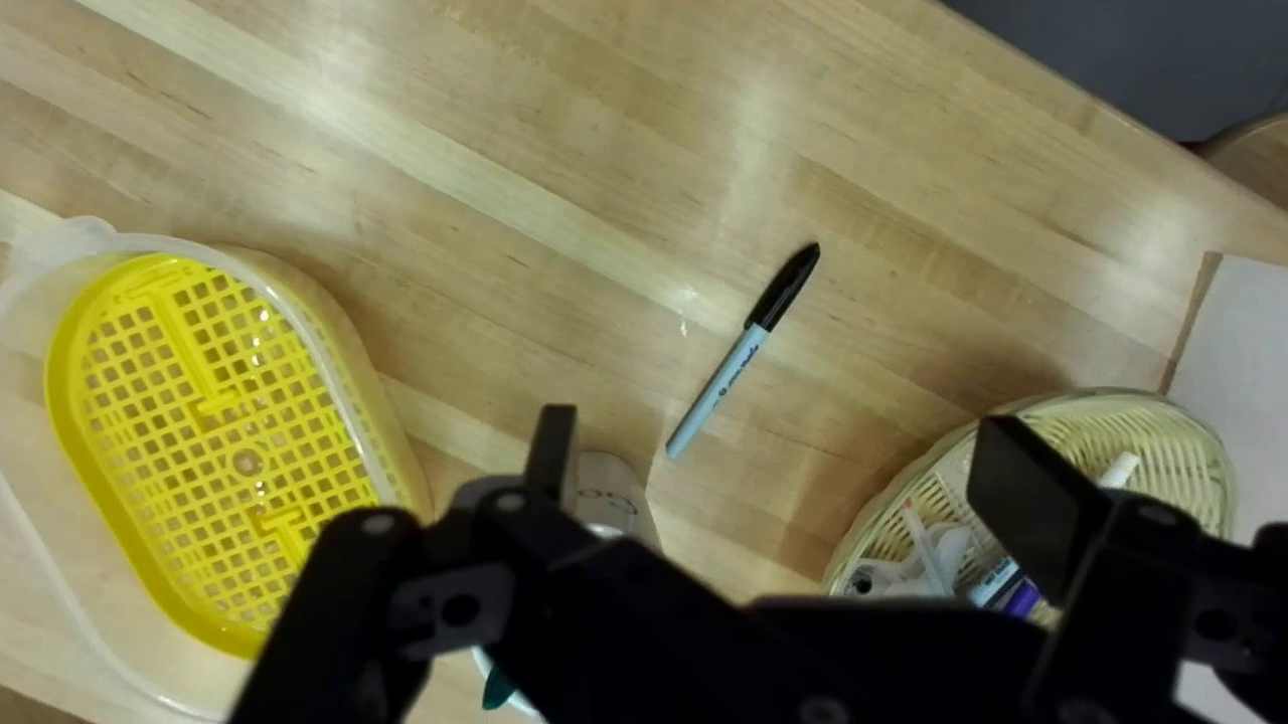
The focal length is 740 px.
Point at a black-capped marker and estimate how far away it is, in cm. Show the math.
Location: (740, 356)
Endpoints: (667, 453), (816, 242)
Span in the image = sqrt((816 - 667)^2 + (453 - 242)^2) = 258 px
Real span: about 14.1 cm
Distance from the camera = focal length * real span / span in the image = 740 * 14.1 / 258 = 40.4 cm
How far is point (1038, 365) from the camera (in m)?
0.414
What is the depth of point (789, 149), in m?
0.387
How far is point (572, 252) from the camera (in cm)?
39.6
